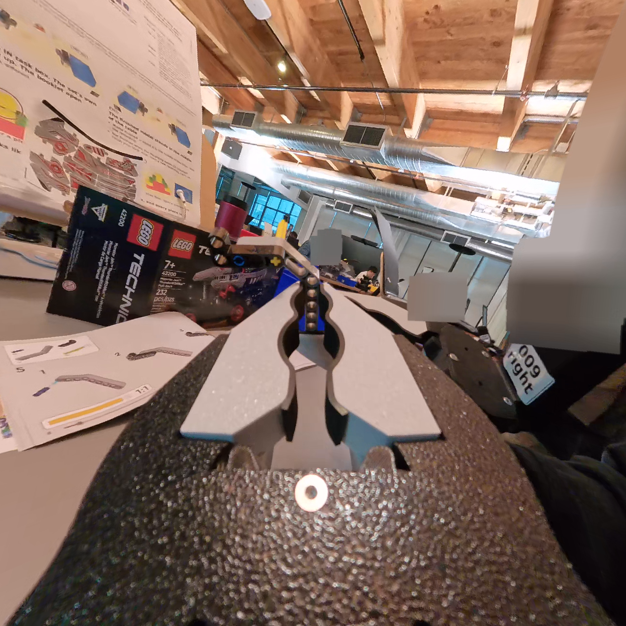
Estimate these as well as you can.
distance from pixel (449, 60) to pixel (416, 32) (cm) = 49.2
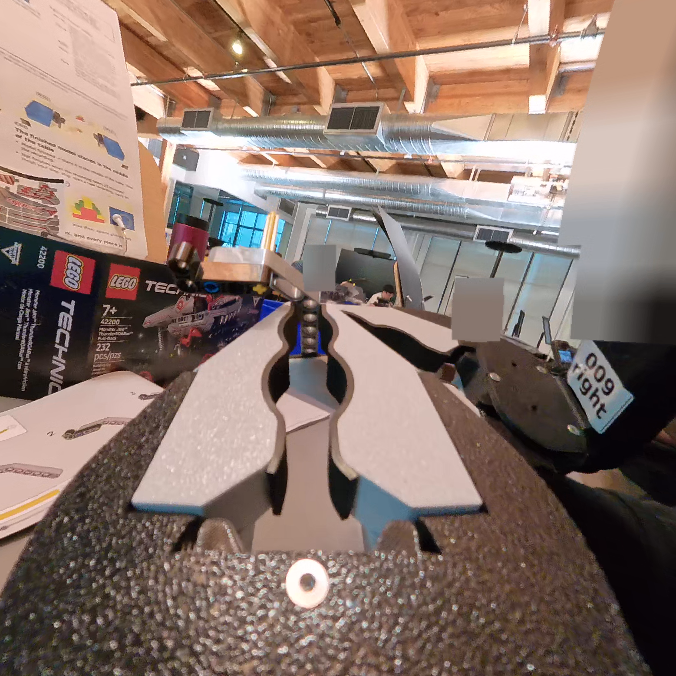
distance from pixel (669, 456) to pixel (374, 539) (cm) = 109.5
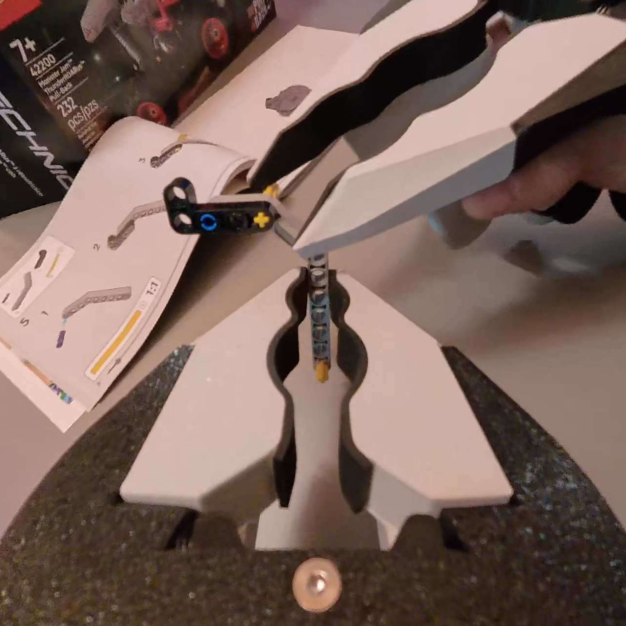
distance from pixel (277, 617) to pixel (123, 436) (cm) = 4.4
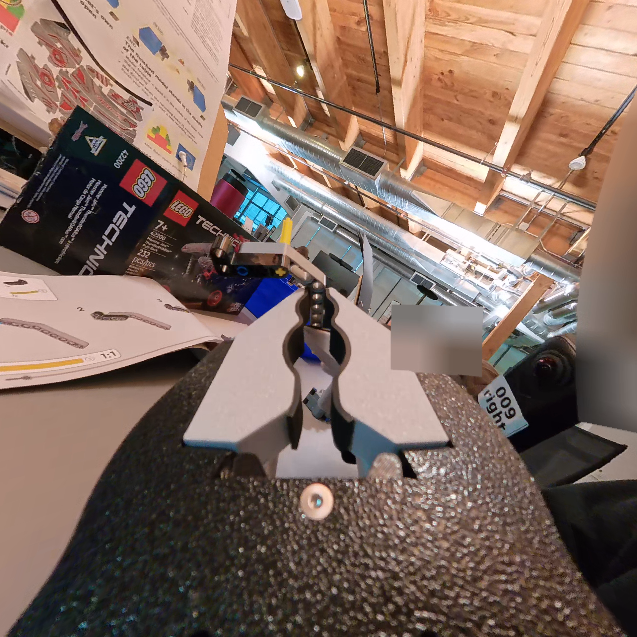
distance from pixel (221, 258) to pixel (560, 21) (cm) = 286.7
